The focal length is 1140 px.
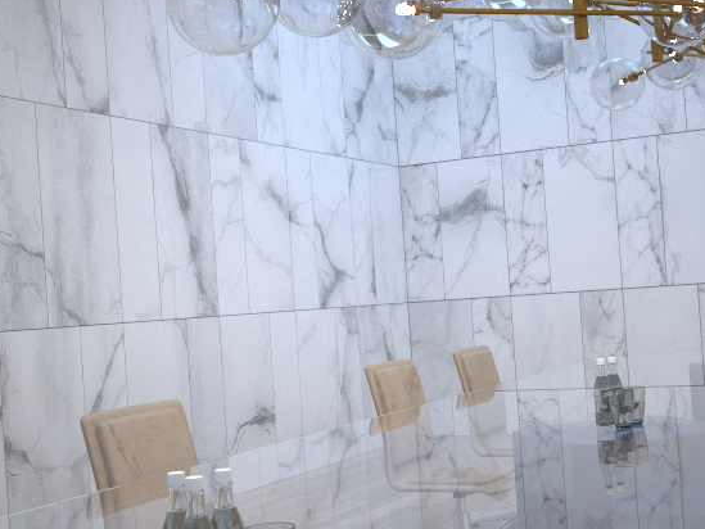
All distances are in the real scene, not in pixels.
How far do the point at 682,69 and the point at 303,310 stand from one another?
4468 mm

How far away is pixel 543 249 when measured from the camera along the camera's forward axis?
32.2ft

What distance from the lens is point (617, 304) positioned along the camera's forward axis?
9502 mm

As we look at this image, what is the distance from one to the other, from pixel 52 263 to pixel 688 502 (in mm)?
4800

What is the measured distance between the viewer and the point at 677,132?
928 cm

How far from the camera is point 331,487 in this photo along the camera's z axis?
9.02ft

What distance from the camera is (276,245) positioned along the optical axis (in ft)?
27.9

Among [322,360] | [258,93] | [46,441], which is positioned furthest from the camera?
[322,360]

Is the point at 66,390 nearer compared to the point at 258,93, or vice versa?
the point at 66,390

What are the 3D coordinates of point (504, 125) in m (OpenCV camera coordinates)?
(1.33, -1.22, 9.98)

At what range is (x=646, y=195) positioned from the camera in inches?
370

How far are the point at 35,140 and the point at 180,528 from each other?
508cm

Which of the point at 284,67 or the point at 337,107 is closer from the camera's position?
the point at 284,67

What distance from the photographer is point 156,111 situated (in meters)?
7.33

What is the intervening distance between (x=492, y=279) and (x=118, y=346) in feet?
13.6

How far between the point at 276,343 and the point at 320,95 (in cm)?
215

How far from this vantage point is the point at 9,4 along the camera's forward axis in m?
6.27

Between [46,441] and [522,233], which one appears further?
[522,233]

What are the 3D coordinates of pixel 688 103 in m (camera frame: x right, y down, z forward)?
(2.75, -1.32, 9.22)

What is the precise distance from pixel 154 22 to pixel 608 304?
4.47 meters

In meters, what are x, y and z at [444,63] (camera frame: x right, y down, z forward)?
(0.83, -1.81, 10.25)

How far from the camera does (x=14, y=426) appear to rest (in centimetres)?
606

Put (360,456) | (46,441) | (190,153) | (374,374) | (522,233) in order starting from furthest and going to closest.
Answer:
(522,233) → (190,153) → (46,441) → (374,374) → (360,456)
